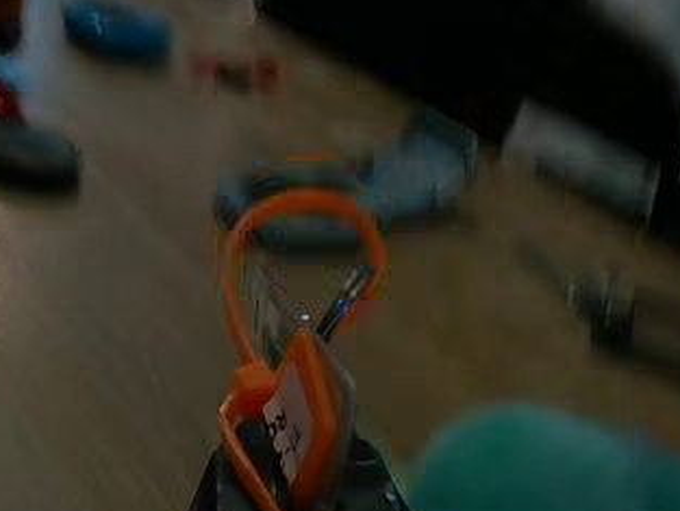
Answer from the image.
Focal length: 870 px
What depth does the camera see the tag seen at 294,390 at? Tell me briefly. Looks like 8.9 cm.
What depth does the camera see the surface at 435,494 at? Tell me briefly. Looks like 22.7 cm.
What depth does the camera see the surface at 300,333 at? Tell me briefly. Looks like 9.1 cm.
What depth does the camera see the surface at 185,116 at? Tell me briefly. Looks like 49.6 cm.
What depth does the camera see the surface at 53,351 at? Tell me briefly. Looks like 28.2 cm.
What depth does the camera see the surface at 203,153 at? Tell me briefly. Looks like 45.7 cm.
